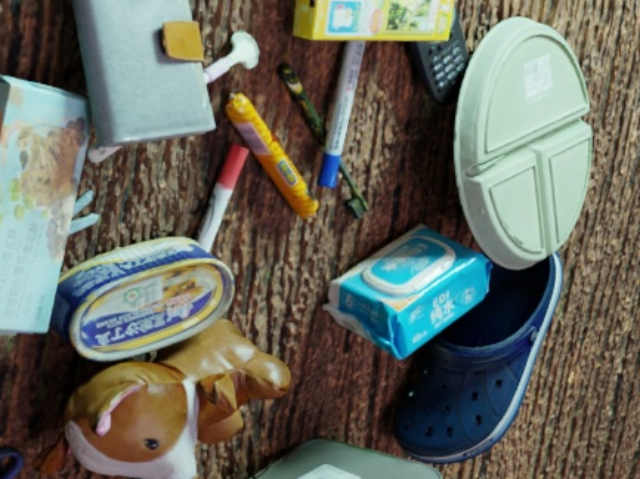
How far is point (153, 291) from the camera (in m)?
1.046
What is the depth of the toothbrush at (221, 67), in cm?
100.3
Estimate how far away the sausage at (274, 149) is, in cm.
112.1
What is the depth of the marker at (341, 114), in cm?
112.9
